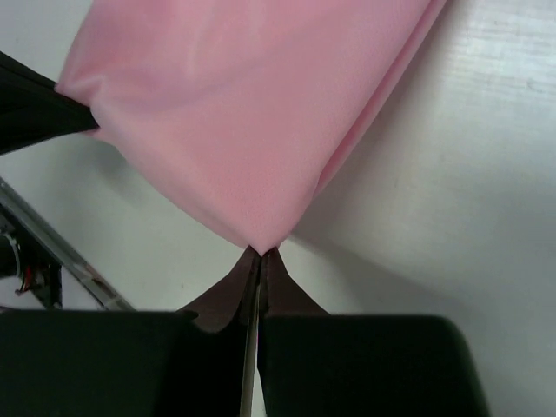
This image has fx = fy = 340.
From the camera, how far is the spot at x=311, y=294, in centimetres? ~21.3 centimetres.
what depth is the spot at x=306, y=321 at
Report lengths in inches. ~1.3 inches.
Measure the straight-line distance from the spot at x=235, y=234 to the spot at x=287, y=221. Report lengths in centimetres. ~2.4 centimetres.
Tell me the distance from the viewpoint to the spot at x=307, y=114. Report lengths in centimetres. ~15.9 centimetres.
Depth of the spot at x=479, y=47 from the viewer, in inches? ~5.5 inches.
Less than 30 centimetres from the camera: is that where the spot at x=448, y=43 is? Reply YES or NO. YES.
